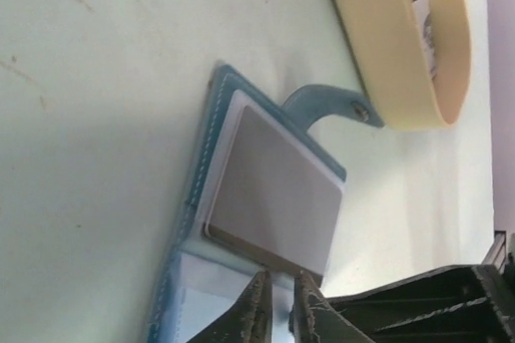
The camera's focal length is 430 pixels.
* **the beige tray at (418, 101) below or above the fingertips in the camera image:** above
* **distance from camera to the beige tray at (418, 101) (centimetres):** 24.6
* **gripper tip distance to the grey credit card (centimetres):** 5.4
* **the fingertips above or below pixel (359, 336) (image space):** above
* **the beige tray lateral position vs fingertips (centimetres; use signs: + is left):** -7.7
